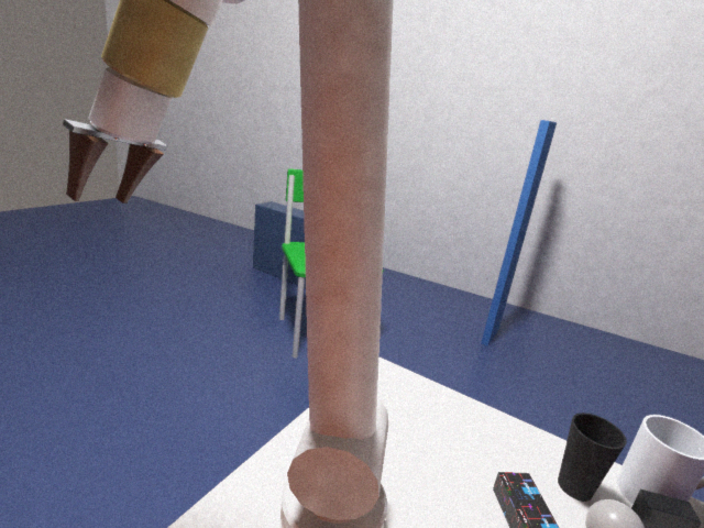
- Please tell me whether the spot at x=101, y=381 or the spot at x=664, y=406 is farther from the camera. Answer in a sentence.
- The spot at x=664, y=406 is more distant.
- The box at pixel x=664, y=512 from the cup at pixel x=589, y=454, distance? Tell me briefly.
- Best guess: 0.112 meters.
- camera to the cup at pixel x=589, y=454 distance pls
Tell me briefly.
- Estimated at 0.584 meters.
